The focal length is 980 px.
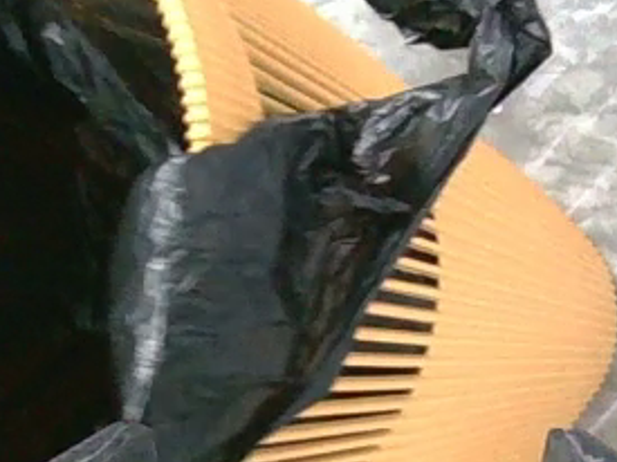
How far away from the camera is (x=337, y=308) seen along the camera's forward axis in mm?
190

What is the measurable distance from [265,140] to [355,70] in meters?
0.077

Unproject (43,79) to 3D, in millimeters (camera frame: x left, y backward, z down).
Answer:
(53, -206, -30)

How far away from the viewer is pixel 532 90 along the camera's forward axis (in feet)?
1.483

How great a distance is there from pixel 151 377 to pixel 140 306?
1.2 centimetres

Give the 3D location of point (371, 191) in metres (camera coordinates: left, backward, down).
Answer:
(-0.013, -0.192, -0.007)

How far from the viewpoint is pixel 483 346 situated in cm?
28.4

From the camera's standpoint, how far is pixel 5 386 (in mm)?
278

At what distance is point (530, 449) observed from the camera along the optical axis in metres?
0.373

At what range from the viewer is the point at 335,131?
0.184 m

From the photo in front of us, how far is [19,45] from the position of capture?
0.196 meters

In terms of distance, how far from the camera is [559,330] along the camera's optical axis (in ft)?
1.129

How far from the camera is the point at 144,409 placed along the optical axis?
164mm

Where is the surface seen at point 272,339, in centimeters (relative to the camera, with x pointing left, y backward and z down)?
(0.6, -18.0, 2.0)
